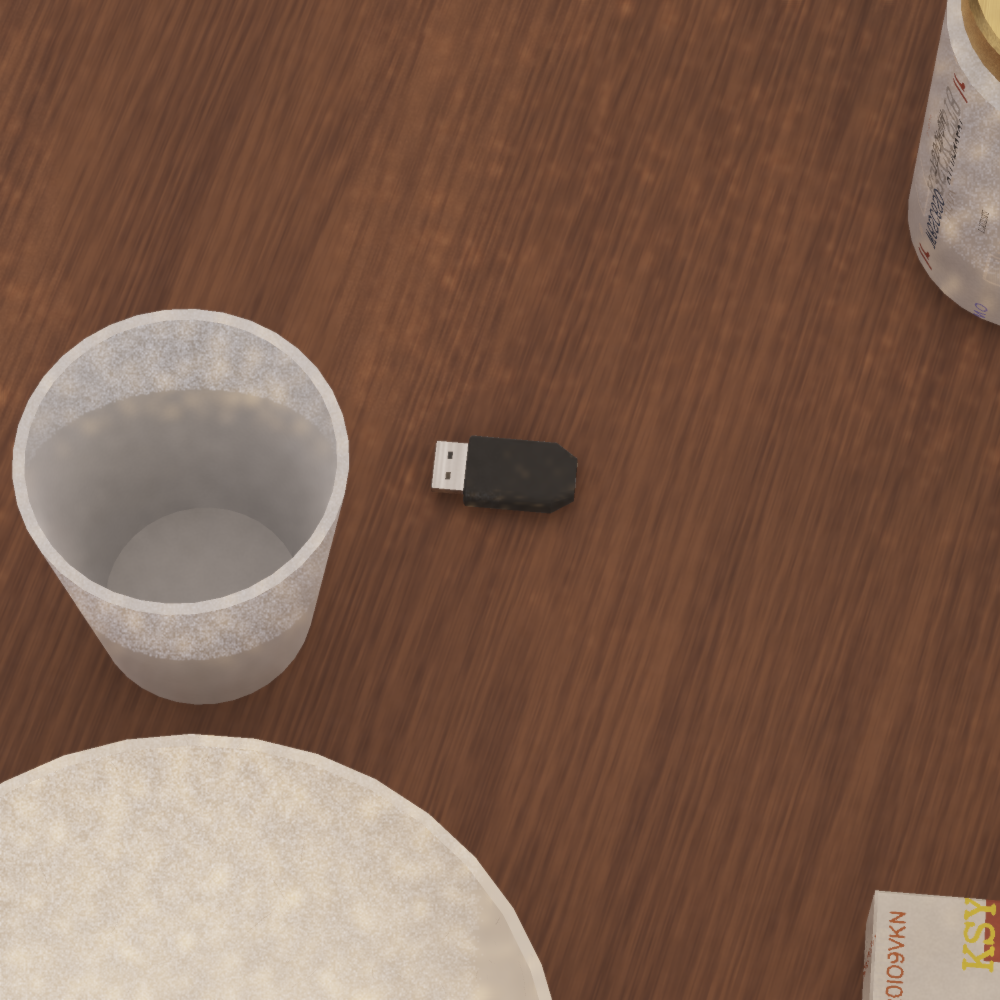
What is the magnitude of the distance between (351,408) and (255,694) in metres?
0.09

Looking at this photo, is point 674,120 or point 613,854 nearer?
point 613,854

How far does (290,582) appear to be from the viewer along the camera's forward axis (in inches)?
39.82

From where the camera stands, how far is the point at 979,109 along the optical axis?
1.04 metres

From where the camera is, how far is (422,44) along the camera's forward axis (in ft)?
3.85

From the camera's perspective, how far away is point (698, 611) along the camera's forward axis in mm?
1100

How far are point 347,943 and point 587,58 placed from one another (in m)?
0.28

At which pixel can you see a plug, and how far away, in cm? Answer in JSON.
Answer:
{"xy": [506, 473], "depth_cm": 110.7}

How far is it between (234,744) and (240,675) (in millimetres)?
49

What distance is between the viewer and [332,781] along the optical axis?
40.21 inches

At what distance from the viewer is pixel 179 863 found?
1.05 metres

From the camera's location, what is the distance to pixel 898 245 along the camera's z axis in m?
1.15

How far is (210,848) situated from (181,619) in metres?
0.07

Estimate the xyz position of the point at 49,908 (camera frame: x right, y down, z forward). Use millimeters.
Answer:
(-115, 104, 1043)

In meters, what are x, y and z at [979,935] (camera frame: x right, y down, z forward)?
(0.121, 0.110, 1.033)

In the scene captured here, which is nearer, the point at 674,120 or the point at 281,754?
the point at 281,754

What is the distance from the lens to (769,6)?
3.863 feet

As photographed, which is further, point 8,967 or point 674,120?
point 674,120
